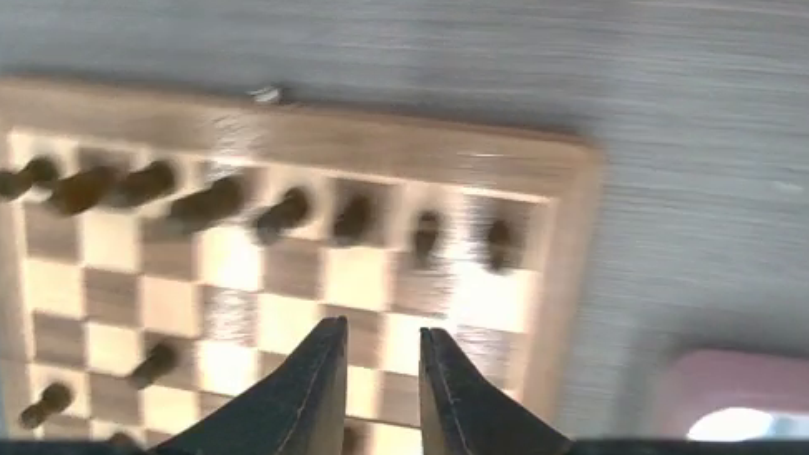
If the dark brown pawn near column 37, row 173 had to be moved to sit on the centre marker, should it go right or left? Right.
If a curtain were drawn across the photo starting from the right edge, would the dark brown pawn be hidden before the centre is? No.
If we cropped this photo down to only its left half, would the part of the board near column 93, row 286 still be in it? Yes.
